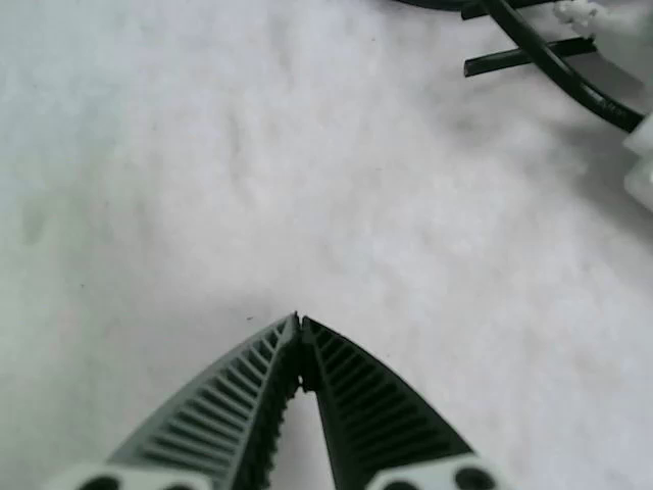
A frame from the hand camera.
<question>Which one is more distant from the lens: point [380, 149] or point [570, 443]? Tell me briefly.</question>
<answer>My answer is point [380, 149].</answer>
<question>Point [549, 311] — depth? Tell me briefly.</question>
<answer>I'd estimate 5.3 in.</answer>
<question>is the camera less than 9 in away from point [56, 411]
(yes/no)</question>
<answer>yes</answer>
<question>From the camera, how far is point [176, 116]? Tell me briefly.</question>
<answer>I'd estimate 6.5 in.</answer>
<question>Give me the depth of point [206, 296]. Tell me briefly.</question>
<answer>Approximately 5.9 in.</answer>
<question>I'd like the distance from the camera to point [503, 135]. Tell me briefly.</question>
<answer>5.7 in from the camera.</answer>
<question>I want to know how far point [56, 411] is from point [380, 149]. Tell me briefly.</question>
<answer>approx 5.4 in</answer>
